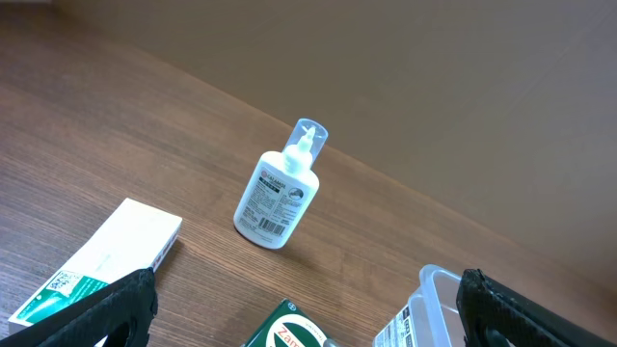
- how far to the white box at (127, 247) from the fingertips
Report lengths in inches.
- 7.7 inches
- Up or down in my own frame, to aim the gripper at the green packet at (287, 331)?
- down
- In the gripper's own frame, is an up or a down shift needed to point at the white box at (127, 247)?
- down
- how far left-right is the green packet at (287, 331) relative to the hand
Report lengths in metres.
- 0.016 metres left
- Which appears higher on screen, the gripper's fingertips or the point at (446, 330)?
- the gripper's fingertips
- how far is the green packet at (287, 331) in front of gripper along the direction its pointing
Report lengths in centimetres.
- 9.0 centimetres
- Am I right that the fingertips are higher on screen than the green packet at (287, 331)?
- yes
